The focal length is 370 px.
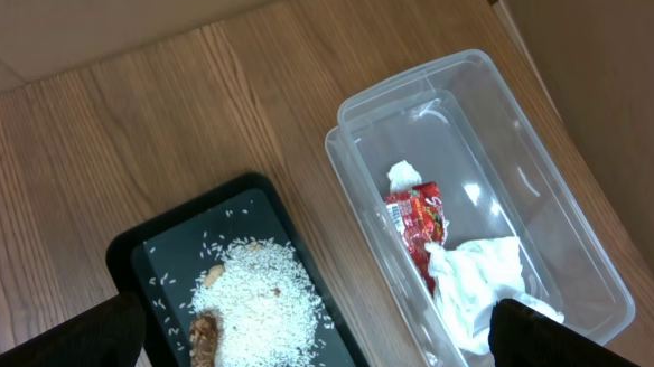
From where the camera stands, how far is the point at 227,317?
0.393 m

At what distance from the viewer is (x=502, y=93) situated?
15.57 inches

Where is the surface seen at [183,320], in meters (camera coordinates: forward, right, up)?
(0.386, -0.155, -0.148)

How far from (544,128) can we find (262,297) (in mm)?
444

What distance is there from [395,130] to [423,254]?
0.165 metres

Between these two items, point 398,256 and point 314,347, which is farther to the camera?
point 314,347

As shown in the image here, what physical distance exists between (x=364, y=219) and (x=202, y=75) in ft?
0.889

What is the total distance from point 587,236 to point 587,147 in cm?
19.2

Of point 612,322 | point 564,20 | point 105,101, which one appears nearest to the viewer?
point 612,322

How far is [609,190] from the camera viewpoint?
0.498 m

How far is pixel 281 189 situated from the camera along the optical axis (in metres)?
0.438

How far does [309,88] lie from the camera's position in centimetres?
47.3

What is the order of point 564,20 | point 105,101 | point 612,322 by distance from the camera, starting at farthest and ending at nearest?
point 564,20
point 105,101
point 612,322

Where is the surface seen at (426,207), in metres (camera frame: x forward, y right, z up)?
(0.410, 0.111, -0.027)

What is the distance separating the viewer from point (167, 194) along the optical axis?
0.413 metres

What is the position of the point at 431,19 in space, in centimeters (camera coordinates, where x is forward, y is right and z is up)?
(52.6, 15.1, 23.7)

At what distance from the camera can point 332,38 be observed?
0.494m

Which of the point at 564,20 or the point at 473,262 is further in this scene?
the point at 564,20

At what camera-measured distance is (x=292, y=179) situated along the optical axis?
443 millimetres

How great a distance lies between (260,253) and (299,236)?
0.049 meters

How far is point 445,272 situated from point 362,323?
0.113 m

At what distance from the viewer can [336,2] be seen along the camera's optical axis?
0.508m

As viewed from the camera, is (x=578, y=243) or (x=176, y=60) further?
(x=176, y=60)
